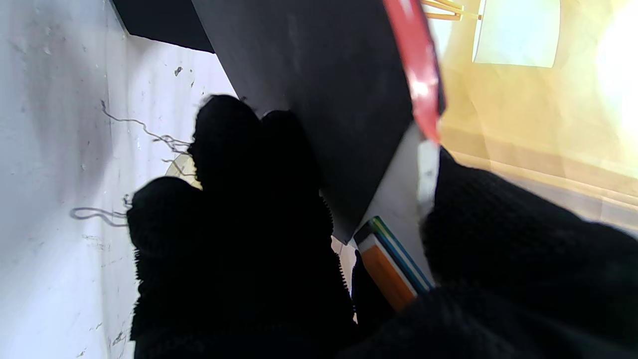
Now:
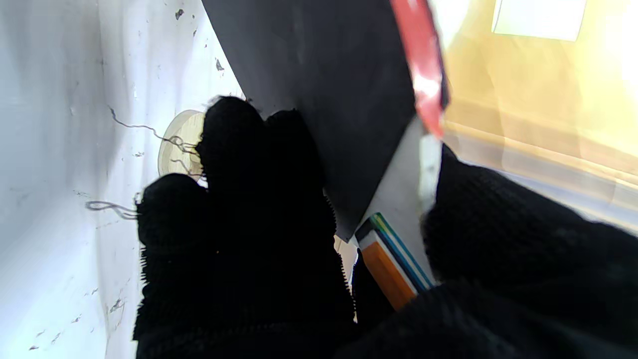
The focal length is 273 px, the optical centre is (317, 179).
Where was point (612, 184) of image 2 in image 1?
[599, 201]
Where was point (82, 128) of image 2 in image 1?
[92, 180]
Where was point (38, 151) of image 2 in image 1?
[53, 204]
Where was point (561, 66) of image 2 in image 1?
[540, 91]
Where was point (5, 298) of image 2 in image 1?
[20, 336]
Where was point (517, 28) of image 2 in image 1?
[495, 58]
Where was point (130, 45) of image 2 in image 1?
[134, 104]
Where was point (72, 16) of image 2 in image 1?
[85, 89]
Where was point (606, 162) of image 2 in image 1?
[590, 181]
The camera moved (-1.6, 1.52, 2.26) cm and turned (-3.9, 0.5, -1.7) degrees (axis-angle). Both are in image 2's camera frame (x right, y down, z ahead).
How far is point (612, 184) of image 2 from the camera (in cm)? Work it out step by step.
Match in image 1: (599, 201)
Lens distortion: too large to triangulate
Depth: about 48.8 cm
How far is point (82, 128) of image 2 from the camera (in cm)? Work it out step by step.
Match in image 1: (92, 180)
Lens distortion: small
Corrected for the turn = (92, 180) rotated by (3.9, -0.5, 1.7) degrees = (88, 155)
Shift in y = 155 - 128 = 27 px
Pixels from centre = 155 - 179 = -24 px
Depth = (focal length * move down - pixels from centre * move ahead) / shift = (273 * 1.52 - (-24) * 2.26) / 27 = (414.96 - (-54.24)) / 27 = 469.2 / 27 = 17.4 cm
